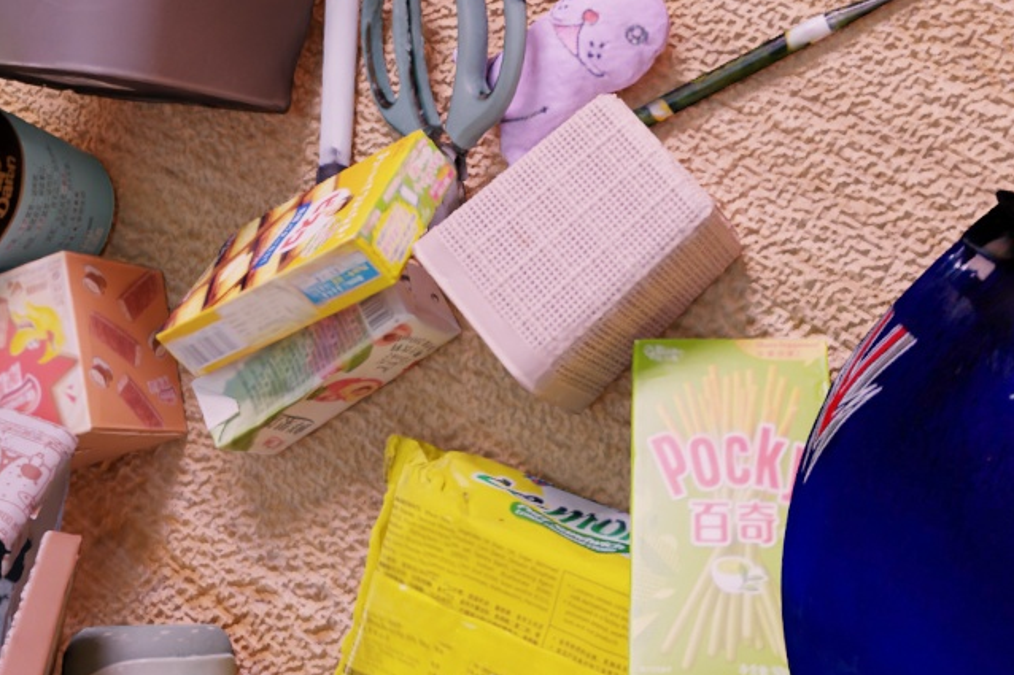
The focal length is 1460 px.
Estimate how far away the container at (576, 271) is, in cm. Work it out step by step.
Opposite edges: (485, 345), (692, 175)
Physical size ≈ 11.9 cm
Apparent size = sqrt((692 - 485)^2 + (345 - 175)^2) = 268 px
Depth = focal length * physical size / apparent size = 1460 * 11.9 / 268 = 64.8 cm
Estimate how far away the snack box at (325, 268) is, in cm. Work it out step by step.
Opposite edges: (157, 339), (455, 177)
Physical size ≈ 16.0 cm
Apparent size = sqrt((455 - 157)^2 + (339 - 177)^2) = 339 px
Depth = focal length * physical size / apparent size = 1460 * 16.0 / 339 = 68.9 cm
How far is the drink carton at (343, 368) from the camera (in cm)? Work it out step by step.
Opposite edges: (208, 431), (450, 304)
Physical size ≈ 13.3 cm
Apparent size = sqrt((450 - 208)^2 + (431 - 304)^2) = 273 px
Depth = focal length * physical size / apparent size = 1460 * 13.3 / 273 = 71.1 cm
